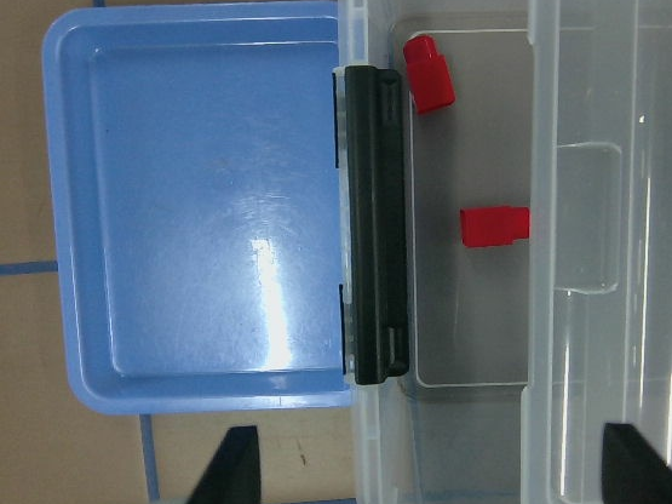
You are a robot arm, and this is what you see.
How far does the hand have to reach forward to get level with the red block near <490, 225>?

Still 29.1 centimeters.

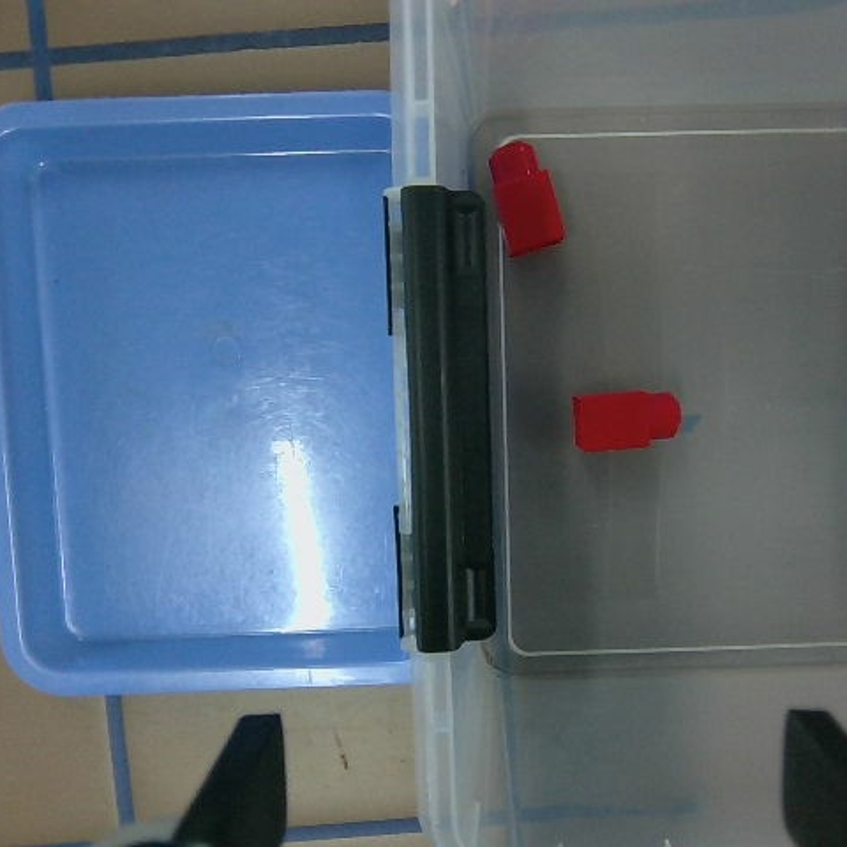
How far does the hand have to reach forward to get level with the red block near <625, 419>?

Still 28.9 centimeters.

